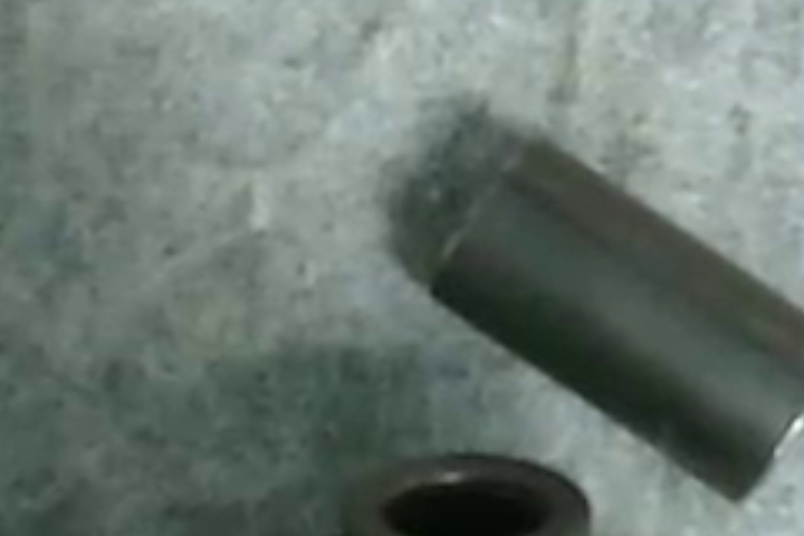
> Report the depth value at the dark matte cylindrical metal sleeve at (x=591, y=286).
Estimated at 4.9 in.
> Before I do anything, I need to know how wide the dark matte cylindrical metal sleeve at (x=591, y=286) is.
It's about 0.6 in across.
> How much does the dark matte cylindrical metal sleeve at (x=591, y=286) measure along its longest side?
Looks like 1.3 in.
